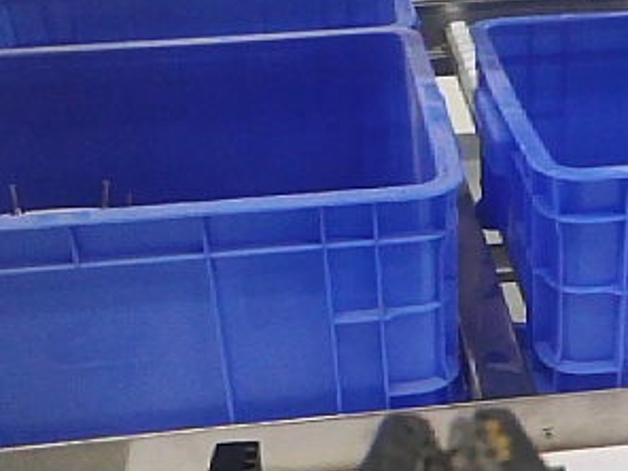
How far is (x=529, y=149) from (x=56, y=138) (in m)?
0.436

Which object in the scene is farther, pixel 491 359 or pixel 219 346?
pixel 491 359

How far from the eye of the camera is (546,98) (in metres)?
0.862

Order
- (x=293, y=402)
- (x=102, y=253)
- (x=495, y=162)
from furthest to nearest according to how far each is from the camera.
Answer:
1. (x=495, y=162)
2. (x=293, y=402)
3. (x=102, y=253)

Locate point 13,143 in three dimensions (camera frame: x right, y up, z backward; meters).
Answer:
(-0.240, 0.075, -0.884)

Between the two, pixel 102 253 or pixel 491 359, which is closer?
pixel 102 253

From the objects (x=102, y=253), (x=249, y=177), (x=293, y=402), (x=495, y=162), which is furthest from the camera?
(x=249, y=177)

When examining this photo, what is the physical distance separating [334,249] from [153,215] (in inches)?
3.85

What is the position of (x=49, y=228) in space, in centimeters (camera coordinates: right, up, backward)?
(-13.7, 0.4, -57.1)

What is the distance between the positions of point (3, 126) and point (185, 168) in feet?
0.474

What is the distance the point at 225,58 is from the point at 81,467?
0.357 meters

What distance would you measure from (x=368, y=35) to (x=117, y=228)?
0.343m

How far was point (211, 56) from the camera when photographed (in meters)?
0.849

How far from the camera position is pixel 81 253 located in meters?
0.581

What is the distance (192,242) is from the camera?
57.8 cm

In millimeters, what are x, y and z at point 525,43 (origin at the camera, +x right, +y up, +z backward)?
(173, 158, -844)

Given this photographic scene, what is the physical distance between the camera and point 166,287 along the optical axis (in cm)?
59.3

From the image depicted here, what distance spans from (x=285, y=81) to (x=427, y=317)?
31.8 centimetres

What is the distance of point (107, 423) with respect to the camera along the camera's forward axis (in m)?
0.639

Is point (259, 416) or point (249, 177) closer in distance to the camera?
point (259, 416)

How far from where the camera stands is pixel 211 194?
90.3cm

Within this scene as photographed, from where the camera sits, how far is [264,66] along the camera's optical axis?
0.852 m

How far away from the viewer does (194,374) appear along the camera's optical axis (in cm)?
62.3
